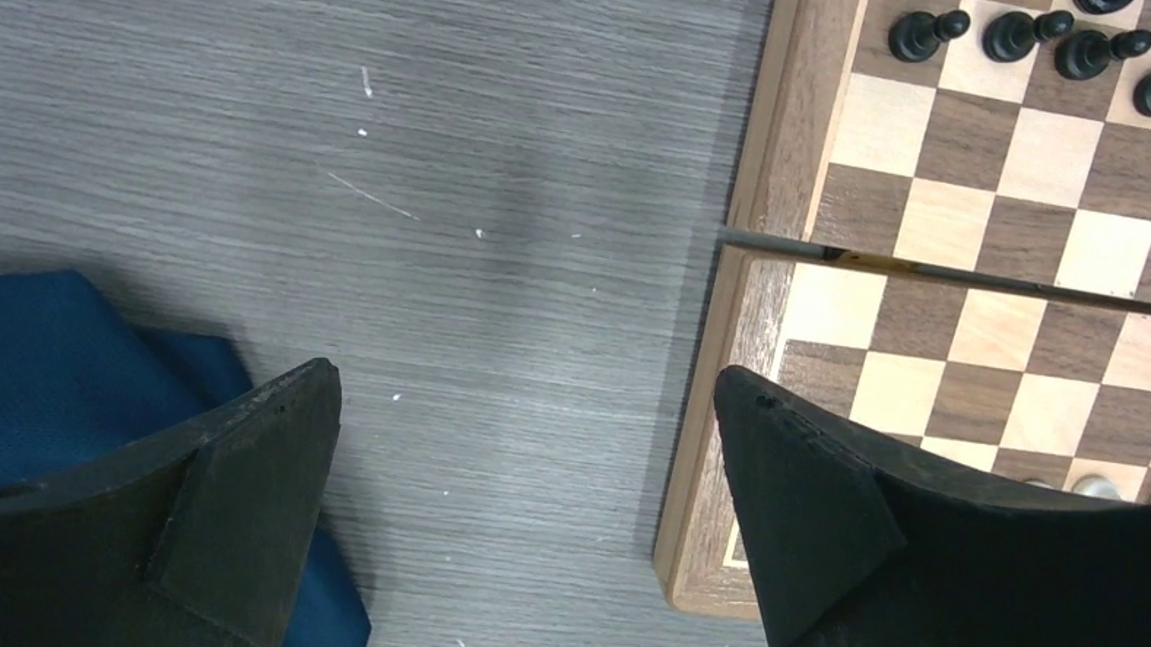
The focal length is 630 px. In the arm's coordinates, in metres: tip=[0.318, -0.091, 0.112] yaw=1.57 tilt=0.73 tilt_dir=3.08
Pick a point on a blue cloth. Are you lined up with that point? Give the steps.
Blue cloth: at (47, 383)
Spot straight below the gripper: (514, 310)
Offset right in the picture ~ -0.145 m
Offset up in the picture ~ -0.014 m
Picture right, in the arm's axes = (cos(yaw), sin(yaw)) = (cos(1.57), sin(1.57)) = (0.001, 1.000)
Picture up, in the arm's axes = (-sin(yaw), cos(yaw)) = (-1.000, 0.001)
Move = offset right * picture right + offset up * picture up = -0.145 * (0.001, 1.000) + (-0.014) * (-1.000, 0.001) = (0.014, -0.145) m
New position = tip + move = (0.318, -0.091) + (0.014, -0.145) = (0.332, -0.236) m
Length of the move = sqrt(0.014**2 + (-0.145)**2) = 0.146 m
Lined up (within 0.02 m)? 0.146 >= 0.02, so no
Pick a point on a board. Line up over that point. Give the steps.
Board: at (960, 161)
Spot straight below the gripper: (514, 310)
Offset right in the picture ~ 0.152 m
Offset up in the picture ~ 0.056 m
Picture right, in the arm's axes = (cos(yaw), sin(yaw)) = (cos(1.57), sin(1.57)) = (0.001, 1.000)
Picture up, in the arm's axes = (-sin(yaw), cos(yaw)) = (-1.000, 0.001)
Move = offset right * picture right + offset up * picture up = 0.152 * (0.001, 1.000) + 0.056 * (-1.000, 0.001) = (-0.056, 0.152) m
New position = tip + move = (0.318, -0.091) + (-0.056, 0.152) = (0.262, 0.061) m
Length of the move = sqrt((-0.056)**2 + 0.152**2) = 0.162 m
Lined up before the move (within 0.02 m)? 0.162 >= 0.02, so no
